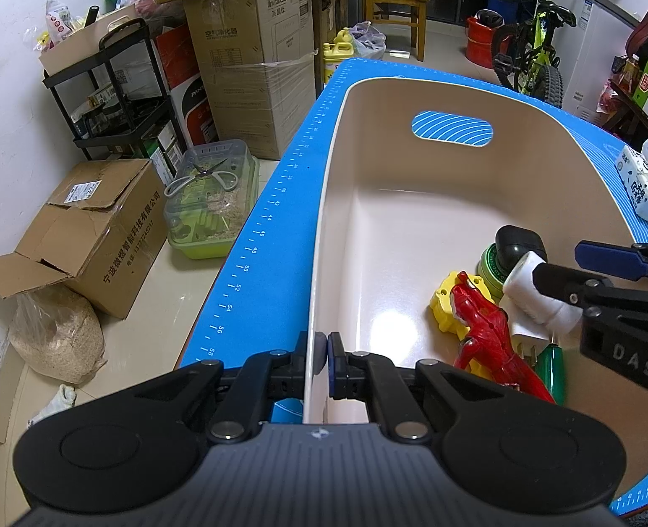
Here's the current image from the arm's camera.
d(the blue mat at [274, 224], the beige bin at [362, 258])	9 centimetres.
the red dinosaur at [488, 330] z distance from camera	17 centimetres.
dist the red dinosaur at [488, 330] to the yellow toy at [446, 300]	4 centimetres.
the beige bin at [362, 258] depth	27 centimetres.
closest to lens, the point at [580, 164] or the blue mat at [274, 224]	The point at [580, 164].
farther one between the point at [569, 388] and the point at [376, 183]	The point at [376, 183].
the point at [383, 389] depth value	8 centimetres.
depth at the green round tin at [490, 266]	23 centimetres.
